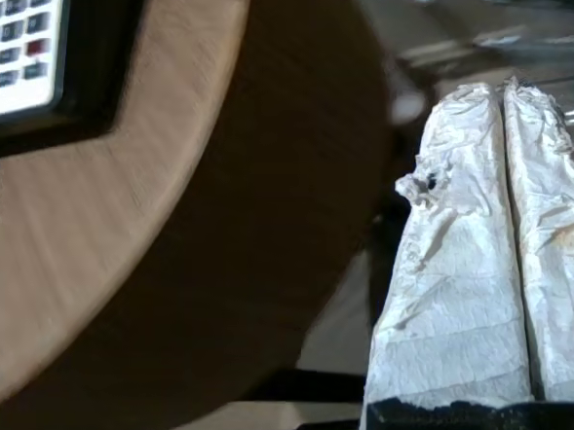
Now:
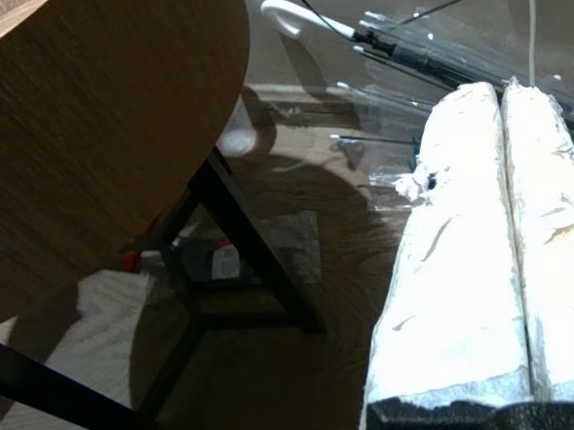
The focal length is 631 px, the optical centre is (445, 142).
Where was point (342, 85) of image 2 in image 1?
[486, 37]
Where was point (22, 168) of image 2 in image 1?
[230, 282]
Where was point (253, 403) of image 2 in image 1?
hidden
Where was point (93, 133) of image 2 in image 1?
[276, 231]
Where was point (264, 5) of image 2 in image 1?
out of view
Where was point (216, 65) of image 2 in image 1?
[363, 116]
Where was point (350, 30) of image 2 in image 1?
out of view
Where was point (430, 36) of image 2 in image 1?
out of view
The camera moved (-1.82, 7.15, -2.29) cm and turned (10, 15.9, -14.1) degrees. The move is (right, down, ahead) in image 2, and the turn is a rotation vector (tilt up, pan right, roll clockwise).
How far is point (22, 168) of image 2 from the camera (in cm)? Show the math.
In image 1: (230, 282)
Lens distortion: too large to triangulate
Depth ≈ 28.6 cm
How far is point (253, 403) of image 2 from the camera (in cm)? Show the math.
In image 1: hidden, so can't triangulate
Depth ≈ 74.8 cm
